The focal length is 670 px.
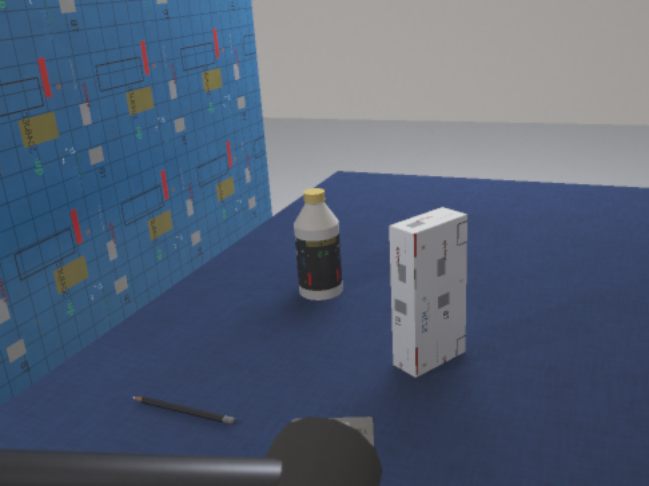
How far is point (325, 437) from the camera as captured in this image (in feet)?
1.03

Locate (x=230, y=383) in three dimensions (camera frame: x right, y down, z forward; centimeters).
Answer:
(-11.1, 16.7, 78.5)

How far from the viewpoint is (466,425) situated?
68.8 cm

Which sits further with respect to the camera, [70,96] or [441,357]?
[70,96]

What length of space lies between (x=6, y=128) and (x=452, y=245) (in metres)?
0.68

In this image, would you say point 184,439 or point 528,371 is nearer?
point 184,439

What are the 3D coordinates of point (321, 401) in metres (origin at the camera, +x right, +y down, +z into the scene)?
(-0.004, 0.176, 0.742)

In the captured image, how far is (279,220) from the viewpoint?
1313mm

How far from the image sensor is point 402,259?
733mm

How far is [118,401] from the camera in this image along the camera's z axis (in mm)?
766

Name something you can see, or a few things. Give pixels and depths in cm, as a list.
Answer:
- box [427, 290]: 74.5 cm
- bottle [318, 249]: 94.7 cm
- pencil [187, 410]: 73.0 cm

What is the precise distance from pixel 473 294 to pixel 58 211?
675mm

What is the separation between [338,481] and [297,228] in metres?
0.67

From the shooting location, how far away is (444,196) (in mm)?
1387

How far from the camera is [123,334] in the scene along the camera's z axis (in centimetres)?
91.5

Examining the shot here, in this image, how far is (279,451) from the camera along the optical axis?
313mm

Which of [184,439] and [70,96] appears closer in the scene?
[184,439]

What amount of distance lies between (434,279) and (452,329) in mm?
79
